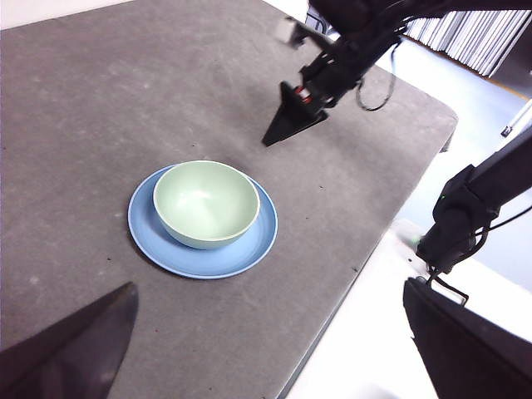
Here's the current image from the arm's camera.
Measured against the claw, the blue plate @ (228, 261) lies left.
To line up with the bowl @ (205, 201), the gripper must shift left.
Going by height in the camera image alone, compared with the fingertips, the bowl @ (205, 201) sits higher.
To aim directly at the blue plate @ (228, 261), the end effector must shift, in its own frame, down.
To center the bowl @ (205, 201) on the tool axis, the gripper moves 0.098 metres left and 0.123 metres down.
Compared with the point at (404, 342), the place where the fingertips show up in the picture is higher.
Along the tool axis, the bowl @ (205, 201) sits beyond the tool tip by 0.408 metres.
